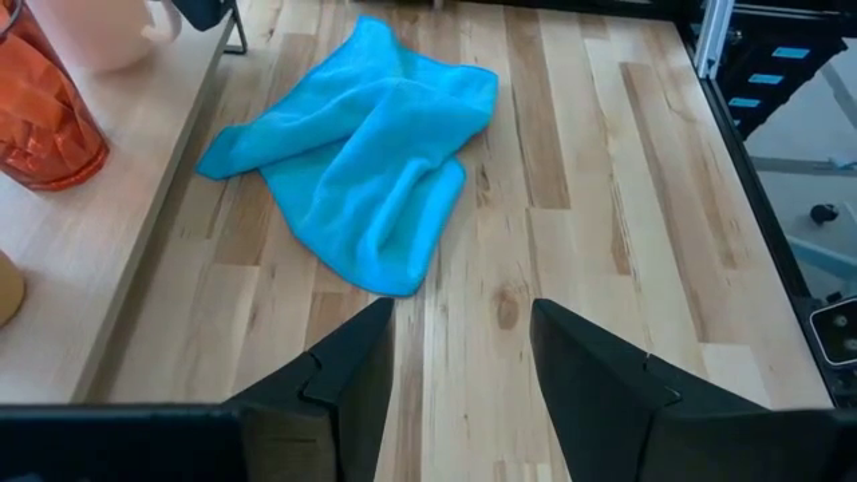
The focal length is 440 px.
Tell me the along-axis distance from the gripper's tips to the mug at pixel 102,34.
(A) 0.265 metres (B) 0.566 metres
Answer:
A
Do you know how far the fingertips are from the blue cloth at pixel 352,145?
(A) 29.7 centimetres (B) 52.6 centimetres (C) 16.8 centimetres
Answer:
A
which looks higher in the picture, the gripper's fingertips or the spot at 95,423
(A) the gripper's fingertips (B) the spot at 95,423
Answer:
A
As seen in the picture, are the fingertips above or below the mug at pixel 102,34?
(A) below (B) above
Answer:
A
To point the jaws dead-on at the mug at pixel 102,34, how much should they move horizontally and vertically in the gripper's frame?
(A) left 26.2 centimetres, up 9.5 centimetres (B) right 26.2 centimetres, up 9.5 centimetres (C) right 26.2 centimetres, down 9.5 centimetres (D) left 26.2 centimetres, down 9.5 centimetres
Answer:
A
